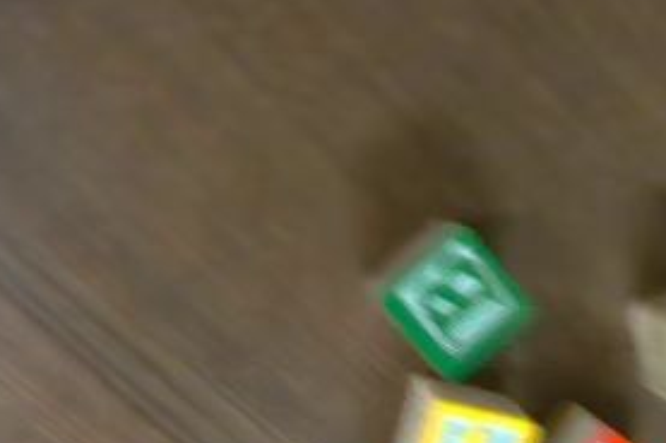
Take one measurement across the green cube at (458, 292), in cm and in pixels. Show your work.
True span ≈ 3.1 cm
Edge pixels: (406, 337), (496, 261)
Span in the image = √((496 - 406)² + (337 - 261)²) = 118 px
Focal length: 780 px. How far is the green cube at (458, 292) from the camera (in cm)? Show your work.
Distance = focal length × true span / span in the image = 780 × 3.1 / 118 = 20.5 cm
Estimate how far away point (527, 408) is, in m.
0.25
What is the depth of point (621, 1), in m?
0.23
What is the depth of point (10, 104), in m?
0.21
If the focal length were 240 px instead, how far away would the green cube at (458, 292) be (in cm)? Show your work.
Distance = focal length × true span / span in the image = 240 × 3.1 / 118 = 6.3 cm
